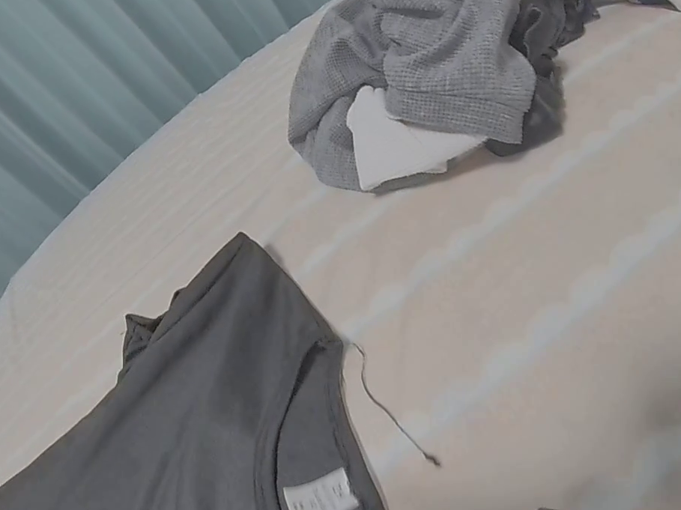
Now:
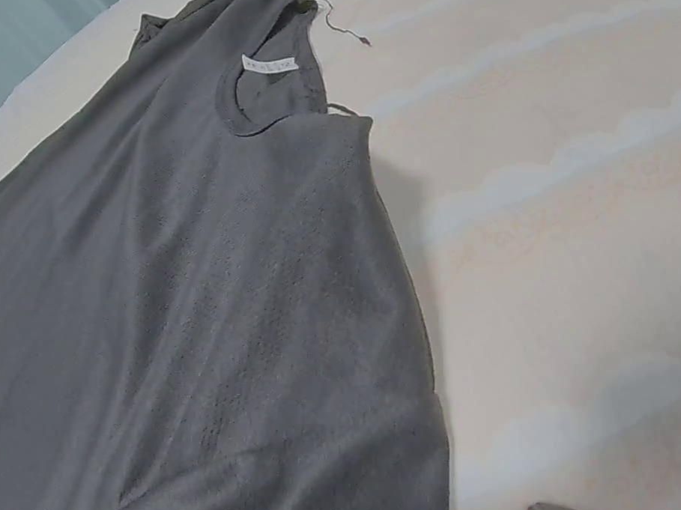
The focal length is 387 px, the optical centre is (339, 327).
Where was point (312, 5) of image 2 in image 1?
[334, 342]
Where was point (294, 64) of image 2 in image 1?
[349, 490]
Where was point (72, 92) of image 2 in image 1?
[69, 350]
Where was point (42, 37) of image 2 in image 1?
[29, 221]
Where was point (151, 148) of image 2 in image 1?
out of view
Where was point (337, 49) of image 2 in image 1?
[395, 459]
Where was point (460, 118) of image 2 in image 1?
out of view
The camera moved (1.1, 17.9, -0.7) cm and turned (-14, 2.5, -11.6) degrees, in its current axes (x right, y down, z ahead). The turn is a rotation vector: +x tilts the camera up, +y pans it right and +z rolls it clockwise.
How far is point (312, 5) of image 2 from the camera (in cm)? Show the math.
In image 1: (334, 342)
Lens distortion: too large to triangulate
Depth by eye ≈ 22.2 cm
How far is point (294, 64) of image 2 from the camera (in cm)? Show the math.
In image 1: (349, 490)
Lens distortion: too large to triangulate
Depth by eye ≈ 19.5 cm
